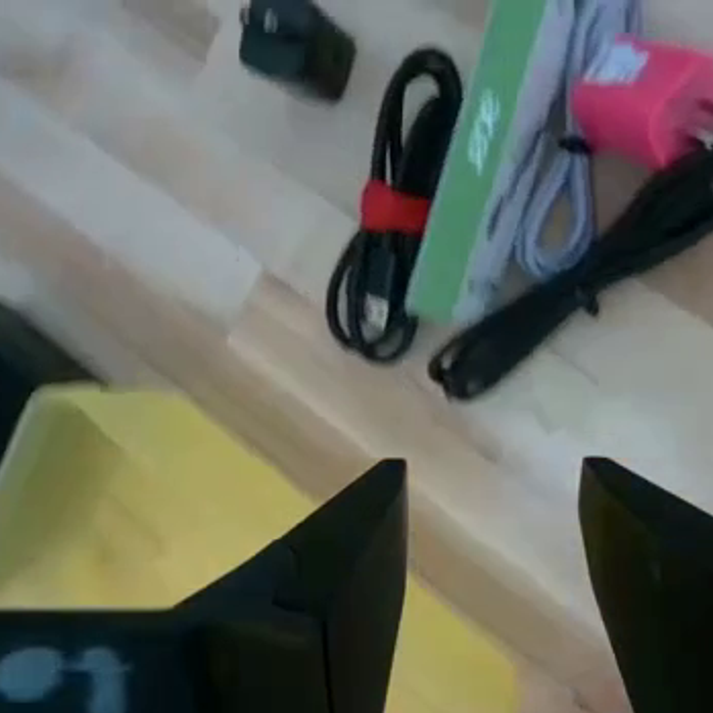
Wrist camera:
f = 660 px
Q: Which edge of the photo, right or left, is the slim green box seen at (495, 133) nearer to?
A: right
Q: If one arm comes in from the left edge of the photo and another from the right, which arm is farther from the slim green box seen at (495, 133), left or right?
A: left
Q: To approach the small black cube seen at (299, 48) from the side away from the pink charger seen at (646, 103), do I come in from the right or left, in the camera view?
A: left
